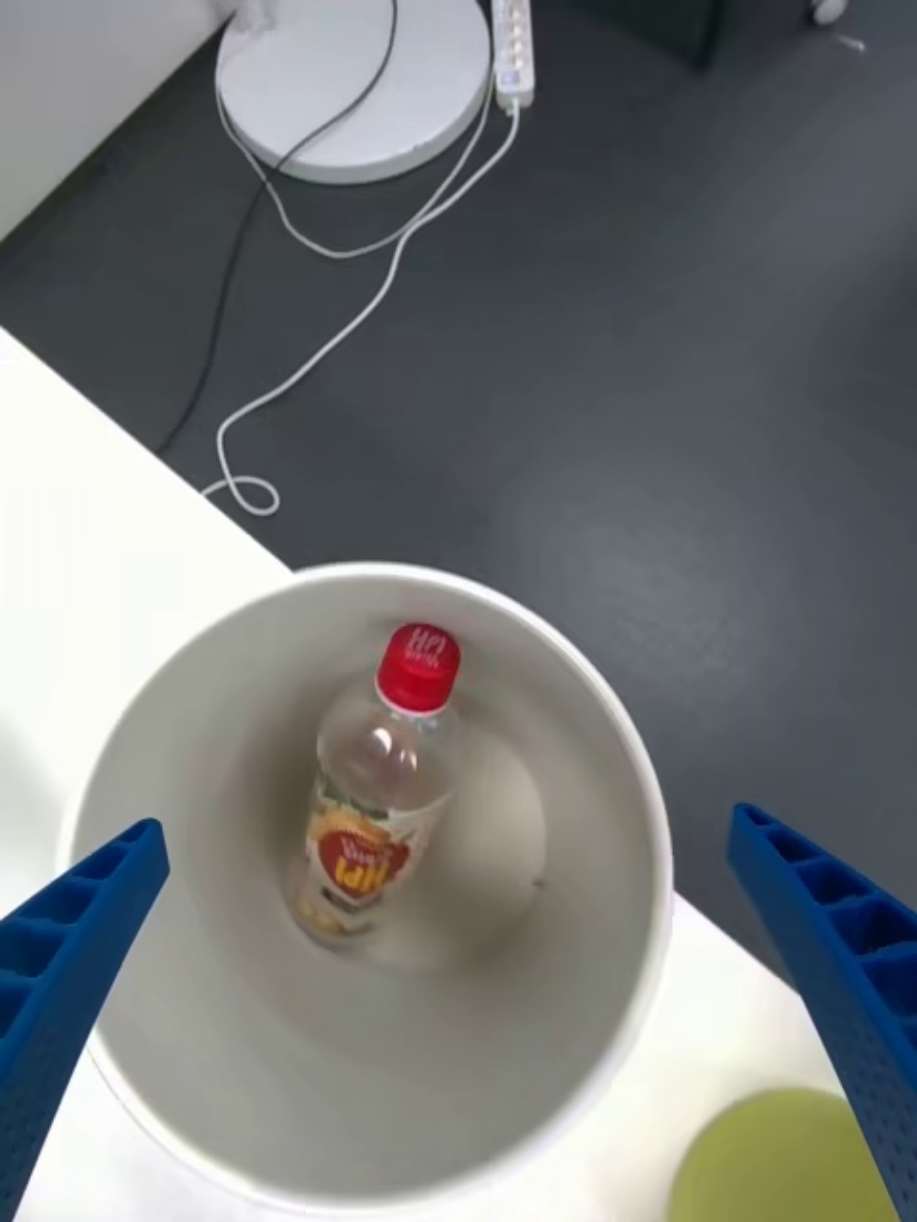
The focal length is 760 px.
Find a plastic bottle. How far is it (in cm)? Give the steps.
Position in the image: (386, 760)
Opposite edges: (318, 771), (447, 799)
Size in pixels = √((447 - 318)² + (799 - 771)²) = 132 px
Physical size ≈ 6.3 cm
Distance from the camera = focal length × physical size / size in pixels = 760 × 6.3 / 132 = 36.3 cm
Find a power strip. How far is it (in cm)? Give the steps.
Position in the image: (514, 52)
Opposite edges: (496, 56), (534, 54)
Size in pixels = √((534 - 496)² + (56 - 54)²) = 38 px
Physical size ≈ 8.0 cm
Distance from the camera = focal length × physical size / size in pixels = 760 × 8.0 / 38 = 160.0 cm
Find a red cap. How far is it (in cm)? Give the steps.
Position in the image: (415, 669)
Opposite edges: (402, 709), (435, 628)
Size in pixels = √((435 - 402)² + (709 - 628)²) = 87 px
Physical size ≈ 4.0 cm
Distance from the camera = focal length × physical size / size in pixels = 760 × 4.0 / 87 = 34.9 cm
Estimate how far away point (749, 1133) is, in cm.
41.6
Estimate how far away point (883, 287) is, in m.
1.40
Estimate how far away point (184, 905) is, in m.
0.32
